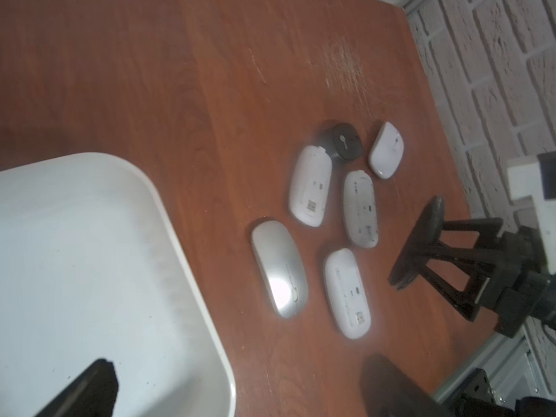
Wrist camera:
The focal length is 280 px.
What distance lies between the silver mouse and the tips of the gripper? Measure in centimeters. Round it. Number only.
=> 24
